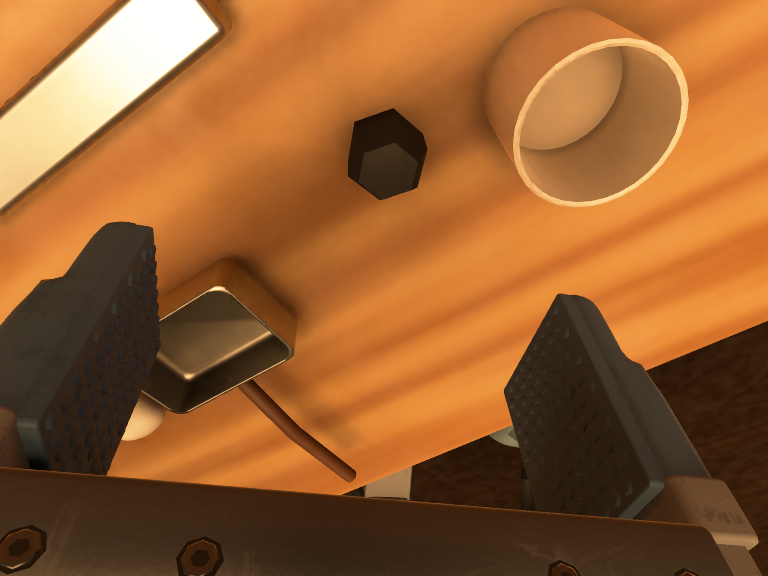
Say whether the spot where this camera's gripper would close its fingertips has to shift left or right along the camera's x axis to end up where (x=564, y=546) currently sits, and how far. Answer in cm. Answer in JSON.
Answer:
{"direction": "right", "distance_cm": 3.1}

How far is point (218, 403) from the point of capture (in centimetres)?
33.7

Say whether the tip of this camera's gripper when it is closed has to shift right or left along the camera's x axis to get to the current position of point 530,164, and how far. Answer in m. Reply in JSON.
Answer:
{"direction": "right", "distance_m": 0.069}

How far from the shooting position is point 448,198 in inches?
9.93

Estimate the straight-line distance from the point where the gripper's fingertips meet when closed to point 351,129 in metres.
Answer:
0.12

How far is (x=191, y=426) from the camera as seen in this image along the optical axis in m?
0.35

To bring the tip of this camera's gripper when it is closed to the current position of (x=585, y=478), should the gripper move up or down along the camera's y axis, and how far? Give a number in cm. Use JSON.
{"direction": "down", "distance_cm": 3.1}

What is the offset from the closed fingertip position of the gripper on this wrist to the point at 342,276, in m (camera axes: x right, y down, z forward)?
(-0.015, -0.014, 0.147)

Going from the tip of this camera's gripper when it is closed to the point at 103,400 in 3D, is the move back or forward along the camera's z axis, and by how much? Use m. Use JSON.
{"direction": "back", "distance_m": 0.035}

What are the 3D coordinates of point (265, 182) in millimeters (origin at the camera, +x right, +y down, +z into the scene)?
(-56, -50, 242)

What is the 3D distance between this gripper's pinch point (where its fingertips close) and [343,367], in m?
0.20

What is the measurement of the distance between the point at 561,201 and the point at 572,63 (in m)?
0.06

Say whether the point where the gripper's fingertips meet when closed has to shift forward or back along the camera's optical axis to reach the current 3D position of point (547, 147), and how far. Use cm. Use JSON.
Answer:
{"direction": "forward", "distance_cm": 10.4}

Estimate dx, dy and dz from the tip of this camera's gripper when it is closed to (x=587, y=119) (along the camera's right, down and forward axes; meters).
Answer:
(0.097, -0.083, 0.097)

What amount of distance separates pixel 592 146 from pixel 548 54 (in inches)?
2.51

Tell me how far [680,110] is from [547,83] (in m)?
0.06

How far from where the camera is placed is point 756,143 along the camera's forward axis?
0.794 ft

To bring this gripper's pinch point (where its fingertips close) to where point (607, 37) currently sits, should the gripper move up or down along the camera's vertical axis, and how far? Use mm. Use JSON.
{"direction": "up", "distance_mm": 87}

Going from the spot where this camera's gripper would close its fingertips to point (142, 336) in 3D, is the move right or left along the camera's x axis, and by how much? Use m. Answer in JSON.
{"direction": "left", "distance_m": 0.046}

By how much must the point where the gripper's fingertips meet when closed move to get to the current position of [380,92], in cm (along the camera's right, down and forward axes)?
(0.6, -9.1, 8.8)
